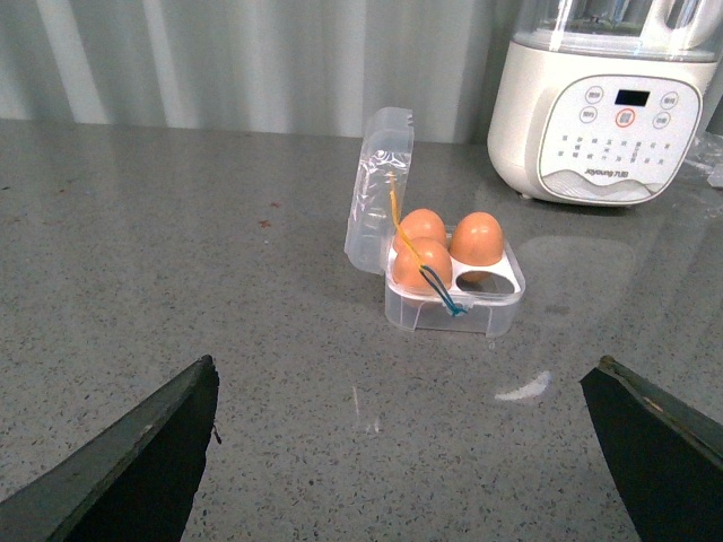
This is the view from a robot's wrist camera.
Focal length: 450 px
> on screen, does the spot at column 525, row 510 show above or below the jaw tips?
below
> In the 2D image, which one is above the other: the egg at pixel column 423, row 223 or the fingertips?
the egg at pixel column 423, row 223
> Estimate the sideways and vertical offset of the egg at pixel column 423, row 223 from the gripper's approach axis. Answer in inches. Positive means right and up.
1.6, -2.7
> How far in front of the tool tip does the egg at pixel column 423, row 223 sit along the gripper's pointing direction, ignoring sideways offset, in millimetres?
244
